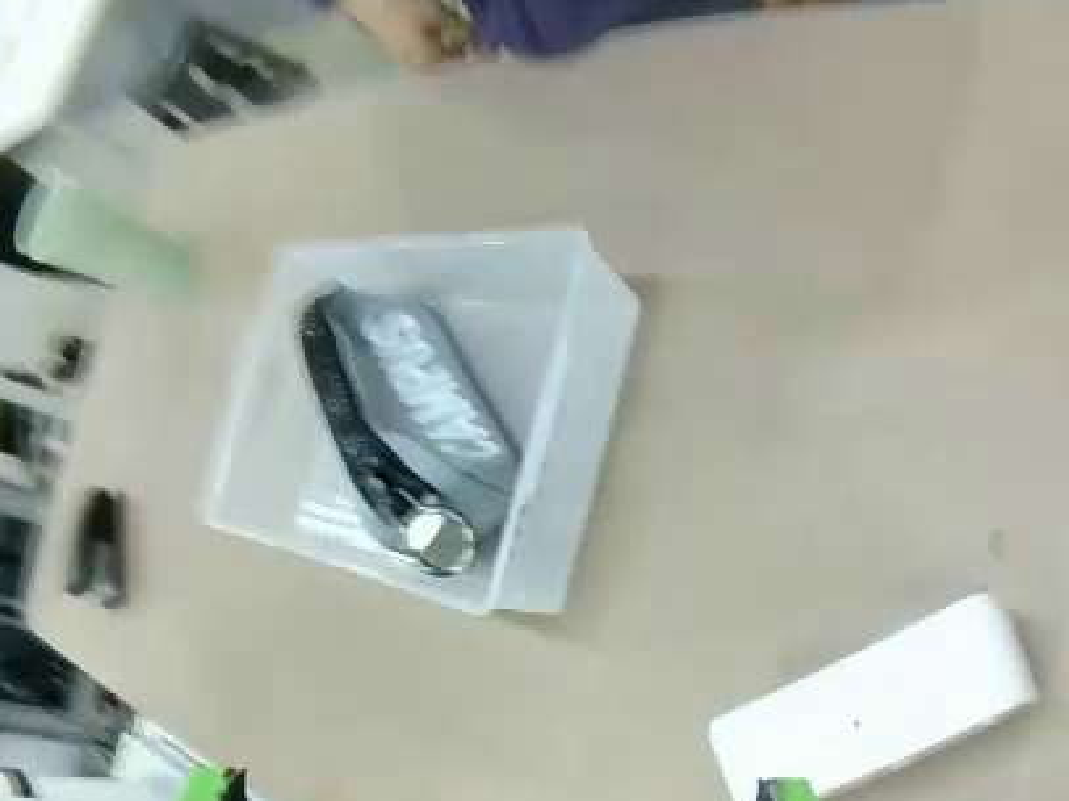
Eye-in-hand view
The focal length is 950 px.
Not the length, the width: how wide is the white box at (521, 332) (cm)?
About 21.0 cm.
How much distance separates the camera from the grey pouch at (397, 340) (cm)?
Its depth is about 65.4 cm.
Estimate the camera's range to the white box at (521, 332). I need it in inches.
Looks like 23.7 in.
